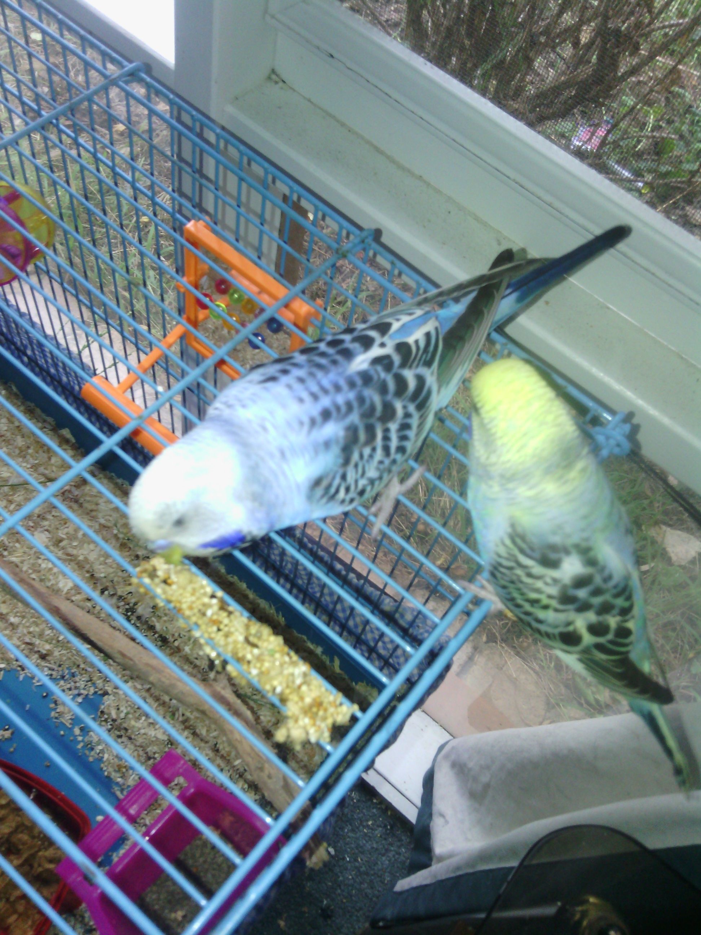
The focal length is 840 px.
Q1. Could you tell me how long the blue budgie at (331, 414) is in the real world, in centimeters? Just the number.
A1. 17.5

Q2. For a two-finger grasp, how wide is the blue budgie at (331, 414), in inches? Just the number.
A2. 2.1

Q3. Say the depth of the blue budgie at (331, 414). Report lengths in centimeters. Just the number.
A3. 25.4

